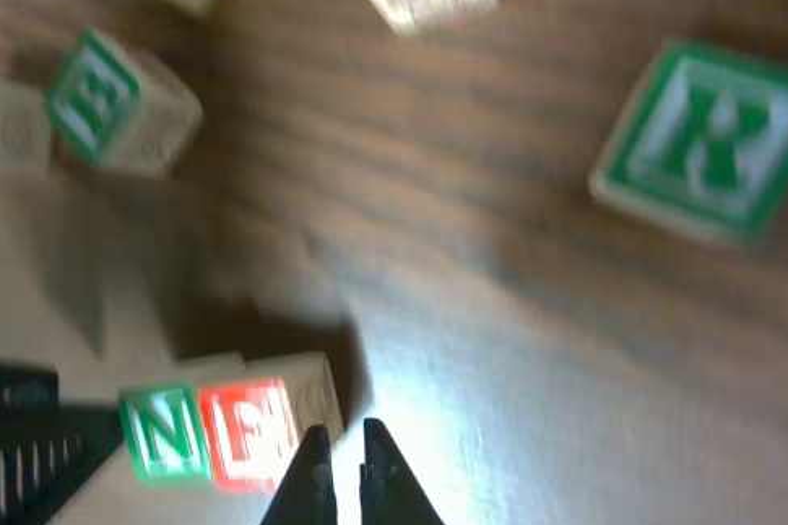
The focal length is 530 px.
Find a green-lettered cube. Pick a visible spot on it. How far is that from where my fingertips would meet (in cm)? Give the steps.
Where the fingertips would meet: pixel (329, 469), depth ~ 9.5 cm
Green-lettered cube: pixel (158, 410), depth ~ 15.7 cm
Ahead = object depth - fingertip depth = 15.7 - 9.5 = 6.2 cm
Right of the fingertips ~ -5.1 cm
Down from the fingertips ~ 0.5 cm
Distance = sqrt(ahead**2 + right**2 + down**2) = sqrt(6.2**2 + (-5.1)**2 + 0.5**2) = 8.0 cm
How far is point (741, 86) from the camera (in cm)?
9.9
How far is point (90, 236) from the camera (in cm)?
20.1
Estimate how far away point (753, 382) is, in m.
0.127
